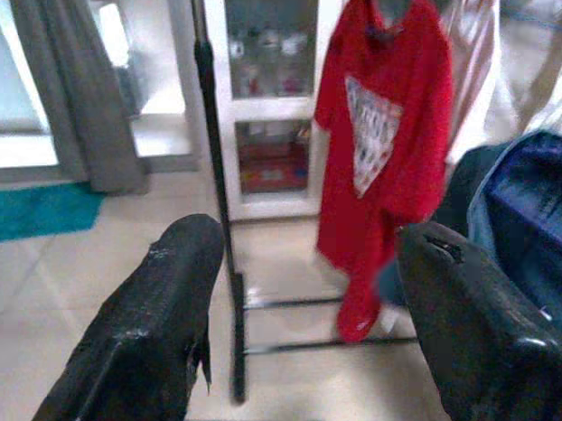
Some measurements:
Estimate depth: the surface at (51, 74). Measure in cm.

113.1

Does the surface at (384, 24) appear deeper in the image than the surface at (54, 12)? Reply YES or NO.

NO

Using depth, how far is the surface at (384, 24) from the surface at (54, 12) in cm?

96.5

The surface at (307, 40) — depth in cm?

102.5

